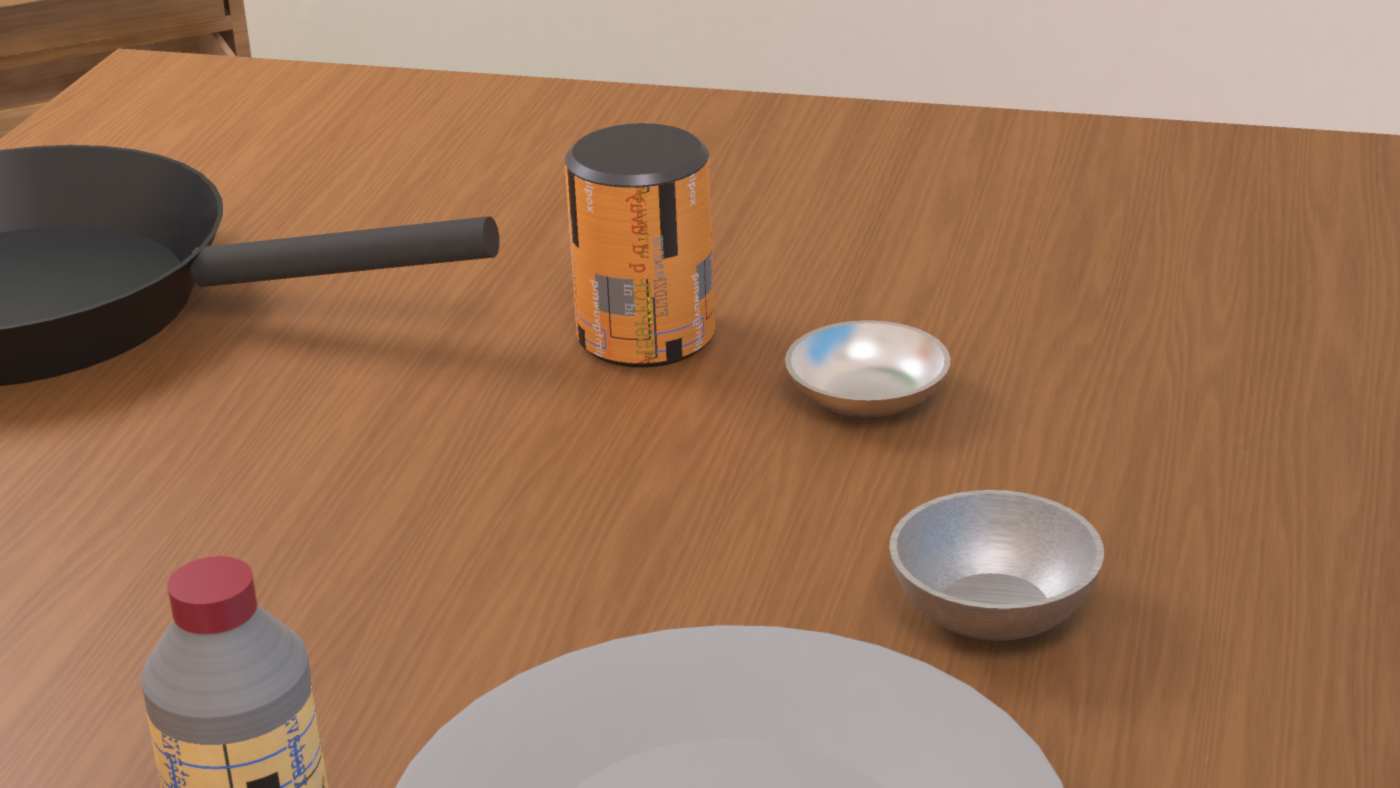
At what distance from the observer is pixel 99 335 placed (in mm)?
1186

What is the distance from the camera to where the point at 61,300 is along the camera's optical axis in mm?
1263

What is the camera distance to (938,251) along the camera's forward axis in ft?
4.228

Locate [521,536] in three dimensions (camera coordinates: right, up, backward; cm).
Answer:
(-8.3, -6.6, -104.6)

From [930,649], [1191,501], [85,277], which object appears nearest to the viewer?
[930,649]

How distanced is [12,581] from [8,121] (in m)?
1.649

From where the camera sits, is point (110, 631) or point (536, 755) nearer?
point (536, 755)

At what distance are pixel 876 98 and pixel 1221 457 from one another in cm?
218.4

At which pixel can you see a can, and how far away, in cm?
(641, 244), 114.2 cm

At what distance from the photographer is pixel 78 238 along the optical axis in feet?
4.374

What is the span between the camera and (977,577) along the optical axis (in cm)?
99.8

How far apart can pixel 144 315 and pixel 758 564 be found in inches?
15.34

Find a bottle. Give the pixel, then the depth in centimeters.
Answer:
(230,688), 79.6 centimeters

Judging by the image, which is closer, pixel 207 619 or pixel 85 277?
pixel 207 619

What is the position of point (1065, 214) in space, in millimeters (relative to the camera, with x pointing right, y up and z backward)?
(215, 105, -1325)

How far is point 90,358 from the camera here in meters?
1.197

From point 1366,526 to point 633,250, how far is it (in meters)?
0.380

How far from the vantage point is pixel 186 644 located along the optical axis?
79.9cm

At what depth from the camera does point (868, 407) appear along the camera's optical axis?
1.104 meters
